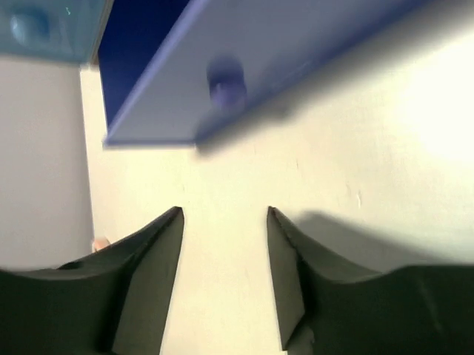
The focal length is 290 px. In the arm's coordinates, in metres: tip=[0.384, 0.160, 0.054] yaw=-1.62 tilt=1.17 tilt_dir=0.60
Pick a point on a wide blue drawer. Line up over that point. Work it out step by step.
Wide blue drawer: at (187, 66)
Going straight down, the gripper lands at: (286, 207)
Error right in the image ≈ 0.013 m (measured in the arm's xy plane; from this camera angle, the point appears left of the landing spot)
Error up in the image ≈ 0.066 m
Image right, in the arm's axes = (cos(yaw), sin(yaw)) = (cos(-1.62), sin(-1.62)) = (-0.049, -0.999)
Image up, in the arm's axes = (-sin(yaw), cos(yaw)) = (0.999, -0.049)
Move = error right × image right + error up × image up = 0.013 × (-0.049, -0.999) + 0.066 × (0.999, -0.049) = (0.065, -0.016) m
New position = tip + move = (0.384, 0.160) + (0.065, -0.016) = (0.449, 0.144) m
Distance to move = √(0.065² + (-0.016)²) = 0.067 m
Lined up to begin with (within 0.02 m)? 0.067 ≥ 0.02, so no
